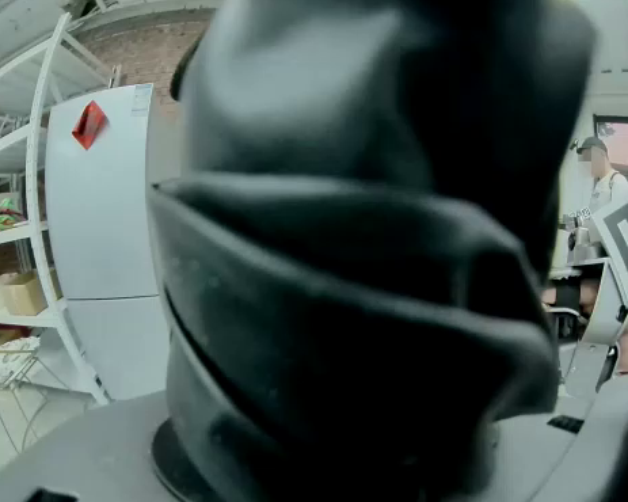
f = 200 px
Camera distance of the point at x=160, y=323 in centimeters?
77.4 centimetres
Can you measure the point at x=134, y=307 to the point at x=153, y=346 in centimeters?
22.3 centimetres
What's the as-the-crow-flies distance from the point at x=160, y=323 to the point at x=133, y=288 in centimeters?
19.9 centimetres
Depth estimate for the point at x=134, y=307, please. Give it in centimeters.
71.4 centimetres
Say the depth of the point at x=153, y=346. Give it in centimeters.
78.1 centimetres
